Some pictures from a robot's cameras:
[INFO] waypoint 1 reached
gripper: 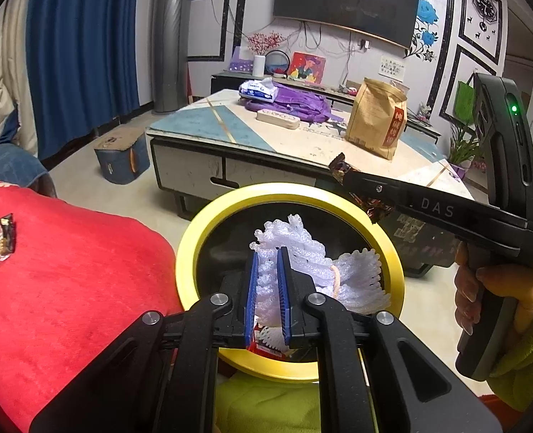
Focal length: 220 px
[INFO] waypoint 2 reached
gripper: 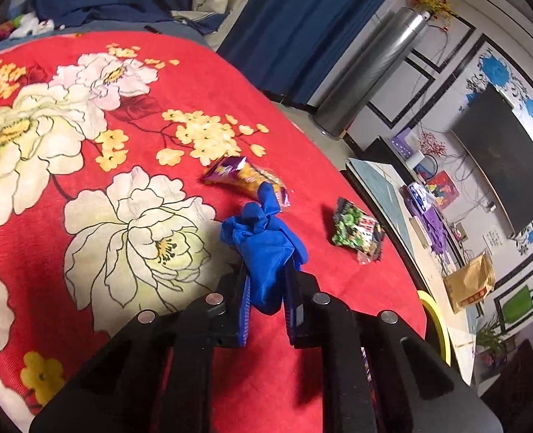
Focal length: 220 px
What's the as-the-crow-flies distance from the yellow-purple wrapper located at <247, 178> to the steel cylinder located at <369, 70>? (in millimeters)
2271 millimeters.
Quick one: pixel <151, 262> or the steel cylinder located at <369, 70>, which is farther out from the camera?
The steel cylinder located at <369, 70>.
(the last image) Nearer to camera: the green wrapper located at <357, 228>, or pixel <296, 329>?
Pixel <296, 329>.
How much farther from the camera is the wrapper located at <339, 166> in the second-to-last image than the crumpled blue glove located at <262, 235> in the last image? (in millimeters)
78 millimeters.
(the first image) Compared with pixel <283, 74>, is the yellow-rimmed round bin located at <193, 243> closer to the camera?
Yes.
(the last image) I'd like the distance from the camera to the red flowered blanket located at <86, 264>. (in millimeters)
84 millimeters.
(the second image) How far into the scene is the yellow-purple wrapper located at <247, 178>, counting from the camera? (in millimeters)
166 millimeters.
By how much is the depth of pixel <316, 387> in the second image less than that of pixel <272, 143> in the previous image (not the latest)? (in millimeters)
526 millimeters.
